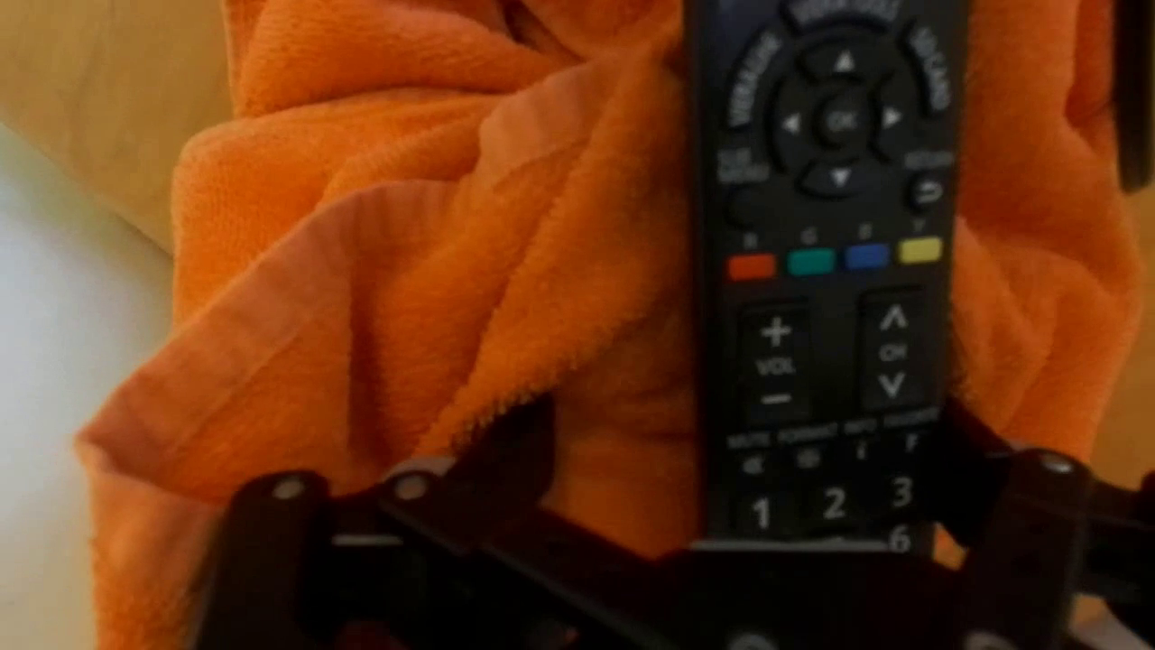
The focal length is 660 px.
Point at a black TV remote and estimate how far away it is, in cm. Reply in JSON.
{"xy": [827, 75], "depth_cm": 11.2}
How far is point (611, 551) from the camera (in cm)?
8.7
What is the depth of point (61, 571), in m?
0.234
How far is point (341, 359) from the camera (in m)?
0.132
